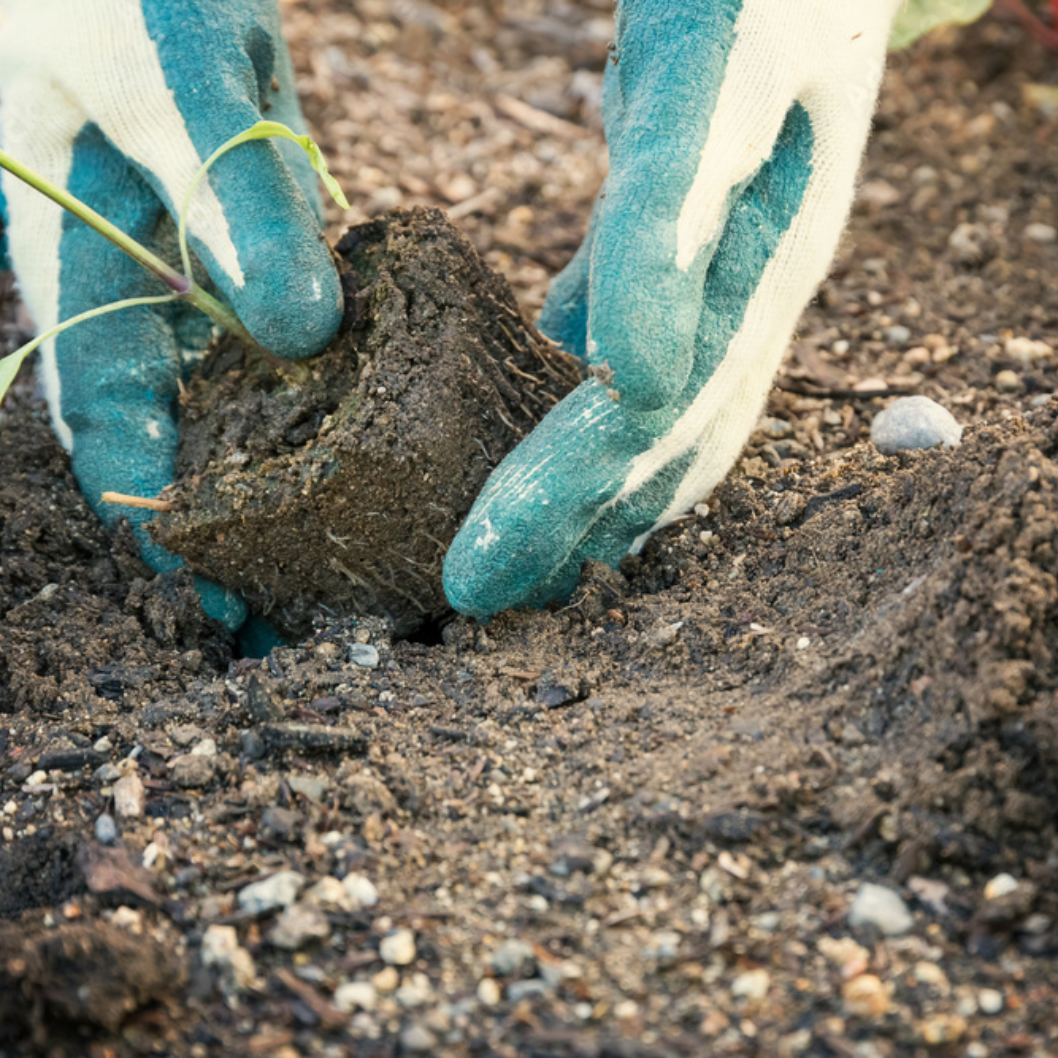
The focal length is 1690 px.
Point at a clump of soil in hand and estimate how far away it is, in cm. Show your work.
Position in the image: (364, 435)
Opposite edges: (230, 584), (497, 276)
Span in the image = √((497 - 230)² + (584 - 276)²) = 408 px
True span ≈ 7.8 cm
Depth = focal length × true span / span in the image = 1690 × 7.8 / 408 = 32.3 cm
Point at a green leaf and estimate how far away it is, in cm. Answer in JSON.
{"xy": [0, 389], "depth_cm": 28.9}
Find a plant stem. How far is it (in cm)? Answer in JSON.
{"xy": [72, 207], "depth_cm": 30.0}
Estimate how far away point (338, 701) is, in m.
0.301
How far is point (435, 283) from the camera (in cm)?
32.5
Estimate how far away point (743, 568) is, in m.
0.328
